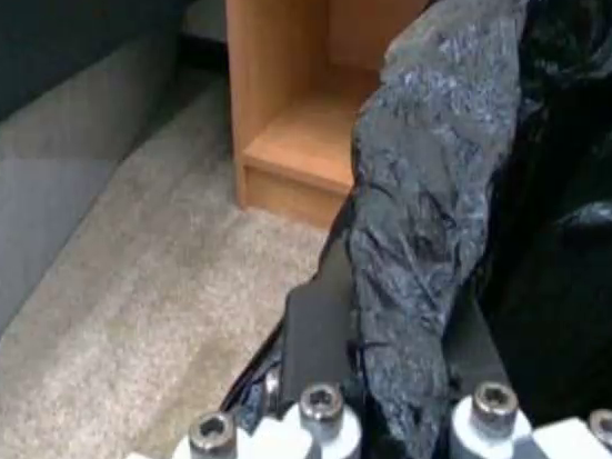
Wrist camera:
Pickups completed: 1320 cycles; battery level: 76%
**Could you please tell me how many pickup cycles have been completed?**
1320 pickup cycles have been completed.

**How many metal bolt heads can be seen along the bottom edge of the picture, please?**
There are four metal bolt heads along the bottom edge.

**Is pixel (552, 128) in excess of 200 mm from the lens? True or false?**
False.

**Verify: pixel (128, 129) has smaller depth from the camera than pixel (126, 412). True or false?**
False.

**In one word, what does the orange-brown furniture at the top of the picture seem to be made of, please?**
Wood

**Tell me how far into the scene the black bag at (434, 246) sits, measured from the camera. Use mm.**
Approx. 106 mm.

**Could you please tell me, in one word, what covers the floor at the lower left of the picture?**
Carpet

